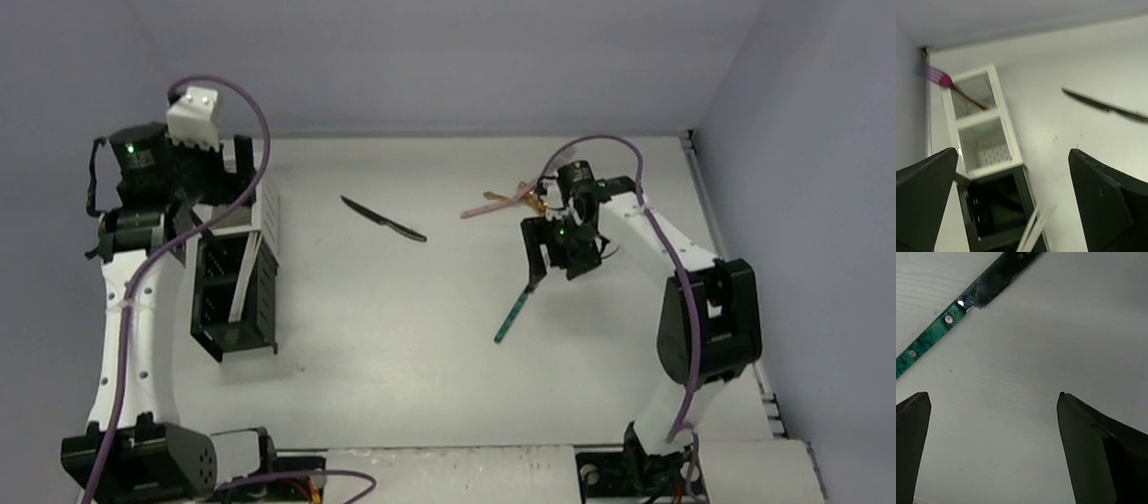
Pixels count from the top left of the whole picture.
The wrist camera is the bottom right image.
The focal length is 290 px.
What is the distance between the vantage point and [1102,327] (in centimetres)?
20.0

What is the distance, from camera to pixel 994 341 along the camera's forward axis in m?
0.214

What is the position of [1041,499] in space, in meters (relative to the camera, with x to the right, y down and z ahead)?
(0.021, 0.133, 0.330)

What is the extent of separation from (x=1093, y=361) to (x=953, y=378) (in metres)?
0.112

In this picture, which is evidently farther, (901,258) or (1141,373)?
(1141,373)

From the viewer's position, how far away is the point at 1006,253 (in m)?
0.173

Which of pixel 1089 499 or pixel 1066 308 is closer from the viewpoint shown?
pixel 1089 499

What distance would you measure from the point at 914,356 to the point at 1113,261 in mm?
156

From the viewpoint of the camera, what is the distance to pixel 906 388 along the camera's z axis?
0.250 m

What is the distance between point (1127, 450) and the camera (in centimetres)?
7.8

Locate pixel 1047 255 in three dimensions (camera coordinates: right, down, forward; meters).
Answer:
(0.015, -0.075, 0.174)

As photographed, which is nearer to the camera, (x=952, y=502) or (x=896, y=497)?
(x=896, y=497)

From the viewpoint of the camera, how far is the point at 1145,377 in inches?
8.72

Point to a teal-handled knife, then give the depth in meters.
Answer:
[980,294], 0.191 meters

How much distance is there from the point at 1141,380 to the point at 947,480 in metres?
0.232

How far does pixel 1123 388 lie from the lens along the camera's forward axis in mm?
229

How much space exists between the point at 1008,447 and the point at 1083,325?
0.144 meters

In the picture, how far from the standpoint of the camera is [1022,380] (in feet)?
0.765
